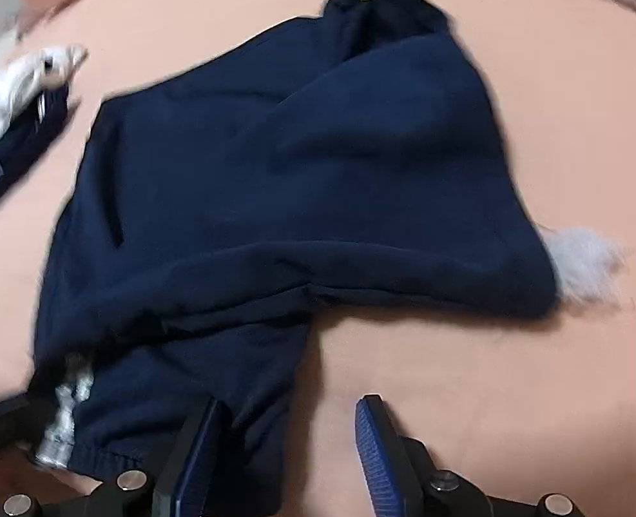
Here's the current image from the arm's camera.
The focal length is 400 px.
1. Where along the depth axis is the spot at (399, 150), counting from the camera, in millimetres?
Approximately 132 mm.
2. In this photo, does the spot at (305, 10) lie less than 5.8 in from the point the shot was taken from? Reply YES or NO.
NO
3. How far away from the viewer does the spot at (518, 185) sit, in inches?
Close to 5.0 in.
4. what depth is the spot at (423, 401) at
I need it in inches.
4.1 in, roughly.
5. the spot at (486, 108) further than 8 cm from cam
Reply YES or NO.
YES
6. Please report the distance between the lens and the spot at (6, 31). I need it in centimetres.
94.4 cm.
